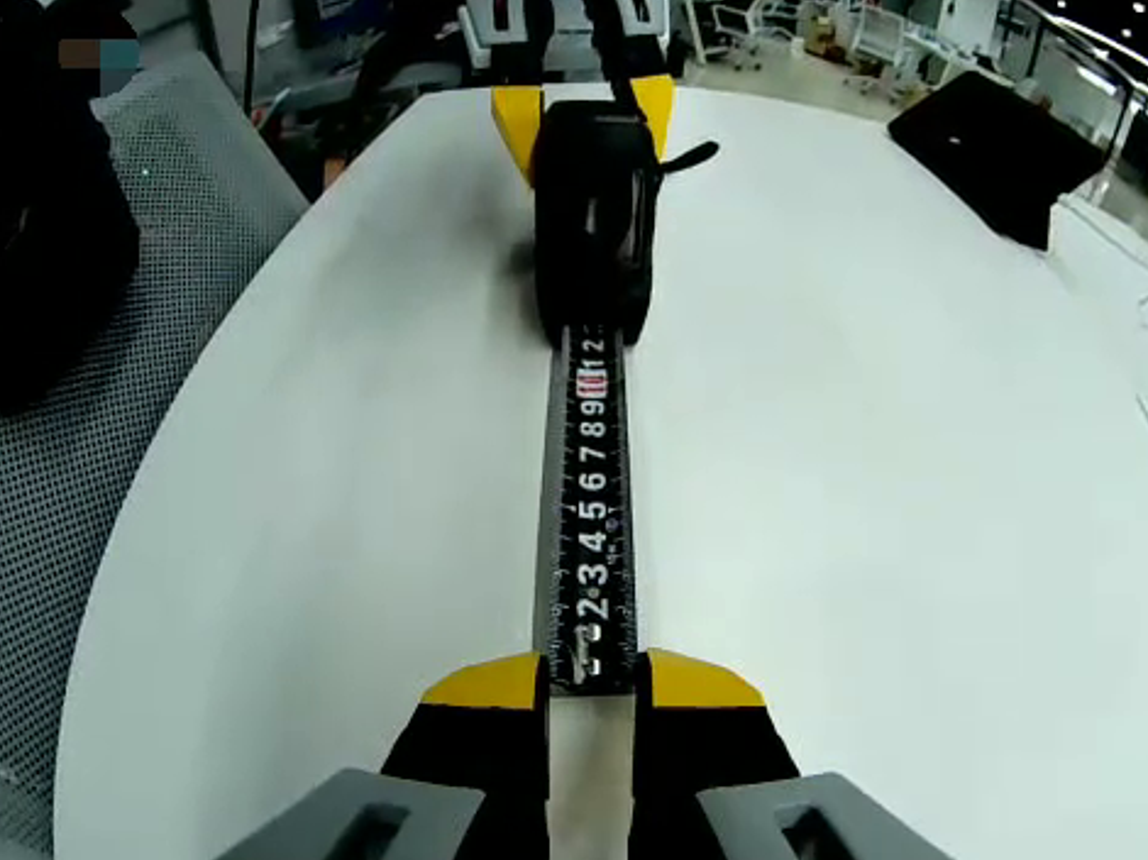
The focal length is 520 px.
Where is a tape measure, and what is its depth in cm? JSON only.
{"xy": [584, 497], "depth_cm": 14.9}
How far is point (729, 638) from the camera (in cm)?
13.5
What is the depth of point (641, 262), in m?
0.188
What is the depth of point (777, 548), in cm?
15.4
